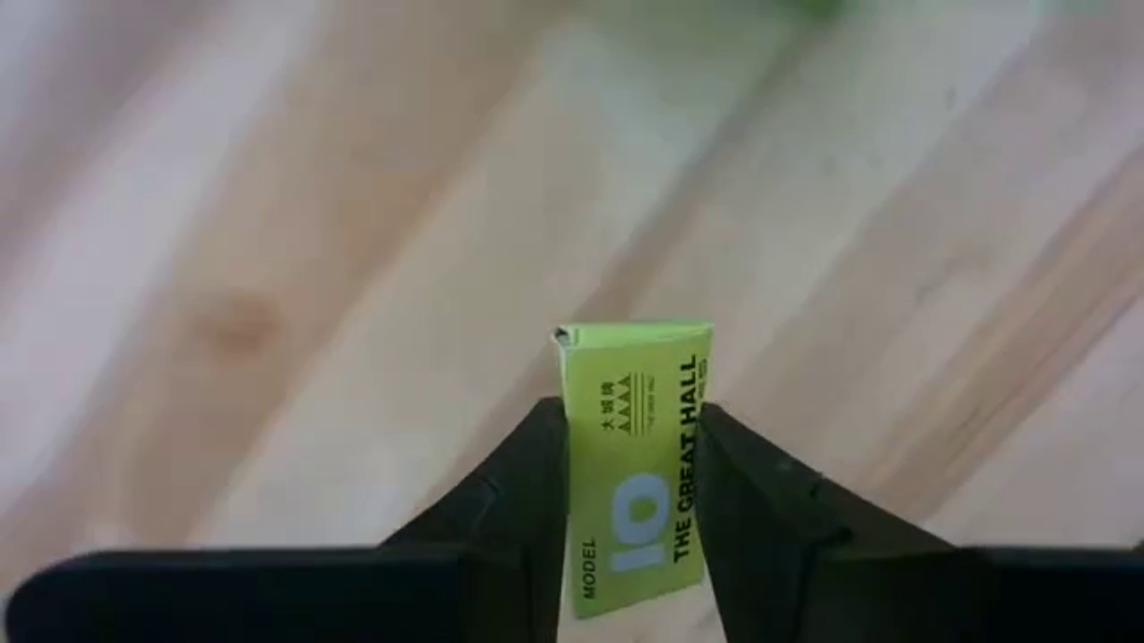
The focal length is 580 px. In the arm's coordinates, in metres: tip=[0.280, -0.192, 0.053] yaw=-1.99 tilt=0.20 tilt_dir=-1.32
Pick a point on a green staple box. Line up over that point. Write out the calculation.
Green staple box: pixel (635, 474)
Spot straight below the gripper: (630, 428)
Error right in the picture ≈ -0.002 m
Error up in the picture ≈ -0.003 m
Picture right, in the arm's axes = (cos(yaw), sin(yaw)) = (cos(-1.99), sin(-1.99)) = (-0.407, -0.913)
Picture up, in the arm's axes = (-sin(yaw), cos(yaw)) = (0.913, -0.407)
Move = error right · picture right + error up · picture up = -0.002 · (-0.407, -0.913) + (-0.003) · (0.913, -0.407) = (-0.002, 0.003) m
Goal = tip + move = (0.280, -0.192) + (-0.002, 0.003) = (0.278, -0.189) m
Length of the move = √((-0.002)² + 0.003²) = 0.004 m
Lined up before moving (within 0.02 m)? 0.004 < 0.02, so yes
